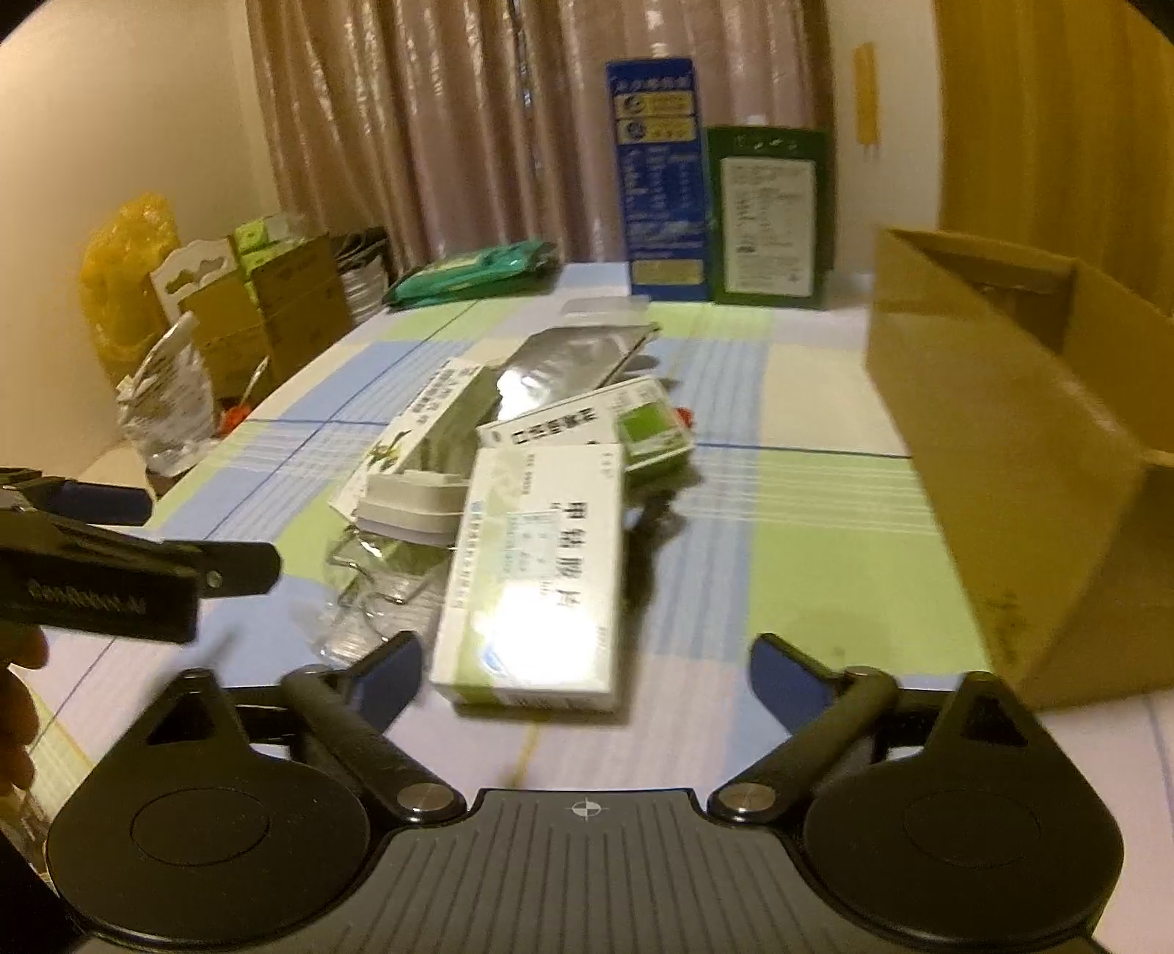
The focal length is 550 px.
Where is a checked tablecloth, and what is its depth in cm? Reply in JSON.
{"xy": [793, 544], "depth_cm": 27.5}
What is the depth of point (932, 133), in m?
0.51
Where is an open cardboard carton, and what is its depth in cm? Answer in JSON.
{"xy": [1028, 441], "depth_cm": 16.5}
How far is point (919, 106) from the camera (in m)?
0.52
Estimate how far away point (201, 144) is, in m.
1.20
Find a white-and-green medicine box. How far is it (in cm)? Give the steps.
Location: (536, 573)
Opposite edges: (451, 570), (621, 577)
Span in the image = sqrt((621 - 451)**2 + (577 - 570)**2) = 170 px
Physical span ~ 7.2 cm
Depth = focal length * physical span / span in the image = 550 * 7.2 / 170 = 23.3 cm
